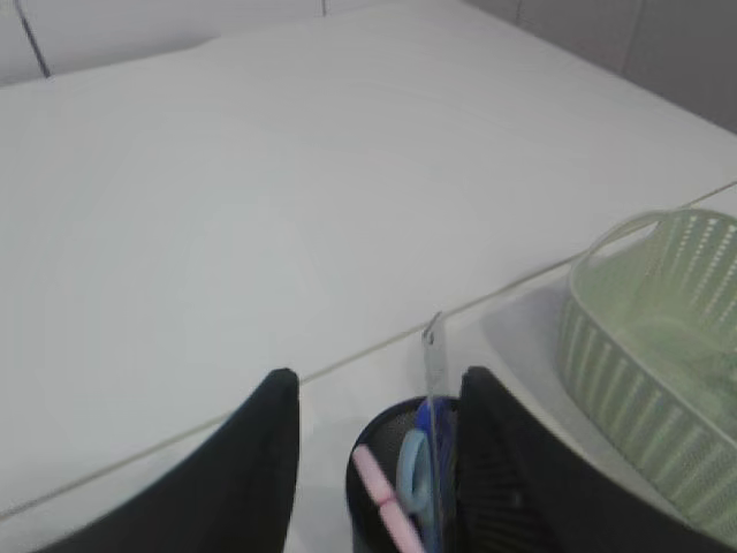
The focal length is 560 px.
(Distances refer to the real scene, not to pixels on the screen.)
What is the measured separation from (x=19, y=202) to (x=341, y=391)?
376 millimetres

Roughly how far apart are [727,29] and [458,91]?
21.39 inches

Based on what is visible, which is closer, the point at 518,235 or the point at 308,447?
the point at 308,447

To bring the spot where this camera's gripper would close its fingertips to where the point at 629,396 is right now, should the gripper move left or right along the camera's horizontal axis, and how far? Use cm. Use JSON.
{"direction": "right", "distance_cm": 13.9}

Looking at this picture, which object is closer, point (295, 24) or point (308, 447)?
point (308, 447)

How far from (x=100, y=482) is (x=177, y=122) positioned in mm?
427

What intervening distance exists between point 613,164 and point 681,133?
0.371 feet

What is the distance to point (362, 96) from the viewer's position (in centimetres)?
70.1

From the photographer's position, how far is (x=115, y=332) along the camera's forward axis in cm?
42.4

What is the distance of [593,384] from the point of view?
0.339 metres

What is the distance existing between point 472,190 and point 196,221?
264 millimetres

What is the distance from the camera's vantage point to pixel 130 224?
1.696 feet

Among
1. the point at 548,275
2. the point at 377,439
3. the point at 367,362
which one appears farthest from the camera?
the point at 548,275

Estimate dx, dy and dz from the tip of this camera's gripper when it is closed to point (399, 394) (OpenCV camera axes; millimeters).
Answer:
(18, 61, 263)

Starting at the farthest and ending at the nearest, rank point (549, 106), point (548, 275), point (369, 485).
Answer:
1. point (549, 106)
2. point (548, 275)
3. point (369, 485)

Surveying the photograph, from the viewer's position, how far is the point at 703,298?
1.328 ft

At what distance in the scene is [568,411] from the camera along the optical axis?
0.376 m

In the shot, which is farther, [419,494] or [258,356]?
[258,356]

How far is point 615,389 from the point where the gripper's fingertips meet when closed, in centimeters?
24.4

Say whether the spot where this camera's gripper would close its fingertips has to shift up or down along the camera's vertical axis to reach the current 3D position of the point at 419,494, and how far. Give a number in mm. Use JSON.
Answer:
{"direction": "down", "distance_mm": 64}

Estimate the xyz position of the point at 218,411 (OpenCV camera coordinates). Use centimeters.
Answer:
(-10.0, 10.2, 37.4)

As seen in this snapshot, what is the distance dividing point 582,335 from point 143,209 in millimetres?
402

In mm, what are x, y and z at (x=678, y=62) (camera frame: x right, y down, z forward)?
(542, -341, 1002)

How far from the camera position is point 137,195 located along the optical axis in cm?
54.9

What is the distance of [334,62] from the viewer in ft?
2.529

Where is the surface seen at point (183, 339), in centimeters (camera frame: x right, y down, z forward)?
(-13.7, 6.1, 41.9)

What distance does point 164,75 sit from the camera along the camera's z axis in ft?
2.429
